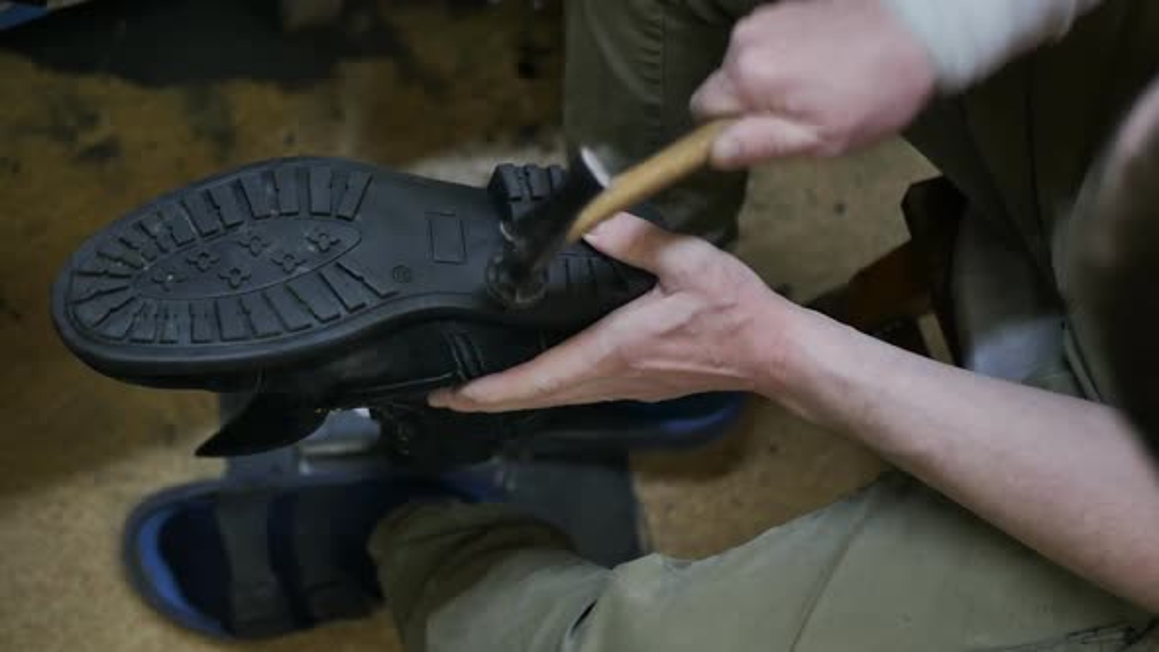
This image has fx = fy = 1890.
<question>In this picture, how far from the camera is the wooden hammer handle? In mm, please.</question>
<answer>approximately 883 millimeters</answer>
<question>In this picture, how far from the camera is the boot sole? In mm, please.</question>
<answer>approximately 964 millimeters</answer>
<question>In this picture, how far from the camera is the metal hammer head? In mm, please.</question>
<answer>approximately 917 millimeters</answer>
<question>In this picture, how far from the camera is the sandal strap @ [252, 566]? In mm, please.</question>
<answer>approximately 1280 millimeters</answer>
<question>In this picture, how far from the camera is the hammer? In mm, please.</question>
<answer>approximately 904 millimeters</answer>
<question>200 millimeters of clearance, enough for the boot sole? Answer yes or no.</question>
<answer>yes</answer>
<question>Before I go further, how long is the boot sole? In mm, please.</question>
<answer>approximately 305 millimeters</answer>
